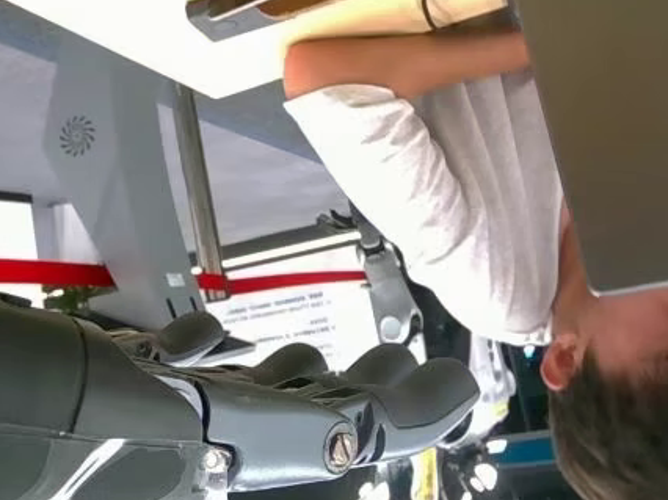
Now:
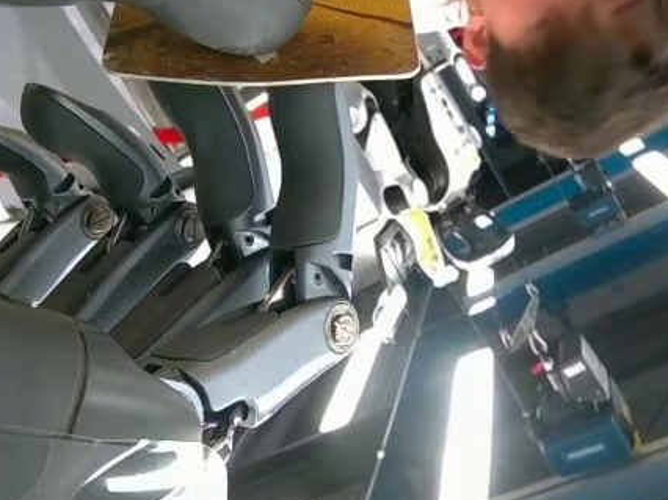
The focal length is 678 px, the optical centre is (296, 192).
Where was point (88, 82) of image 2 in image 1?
[155, 226]
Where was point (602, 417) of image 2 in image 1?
out of view
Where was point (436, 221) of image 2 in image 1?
[443, 460]
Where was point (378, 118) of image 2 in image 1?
[419, 337]
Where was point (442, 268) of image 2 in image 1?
out of view
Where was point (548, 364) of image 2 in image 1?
out of view
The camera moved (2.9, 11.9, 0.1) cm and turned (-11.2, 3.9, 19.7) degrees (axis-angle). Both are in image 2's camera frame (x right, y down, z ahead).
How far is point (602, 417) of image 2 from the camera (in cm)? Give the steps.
Match in image 1: out of view, so can't triangulate
Depth ≈ 183.4 cm
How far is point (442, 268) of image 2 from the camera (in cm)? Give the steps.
Match in image 1: out of view, so can't triangulate
Depth ≈ 197.2 cm
